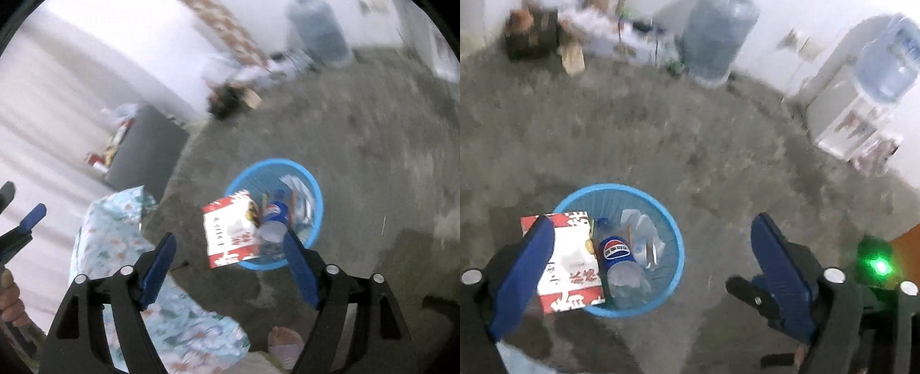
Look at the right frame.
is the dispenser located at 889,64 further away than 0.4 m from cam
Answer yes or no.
yes

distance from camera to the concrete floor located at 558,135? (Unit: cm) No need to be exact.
The concrete floor located at 558,135 sits about 77 cm away.

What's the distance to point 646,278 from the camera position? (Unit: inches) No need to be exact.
I'd estimate 21 in.

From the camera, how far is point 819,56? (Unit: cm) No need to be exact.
Approximately 118 cm.

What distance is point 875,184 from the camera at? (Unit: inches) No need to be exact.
Roughly 54 in from the viewpoint.

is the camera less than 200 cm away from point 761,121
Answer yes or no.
yes

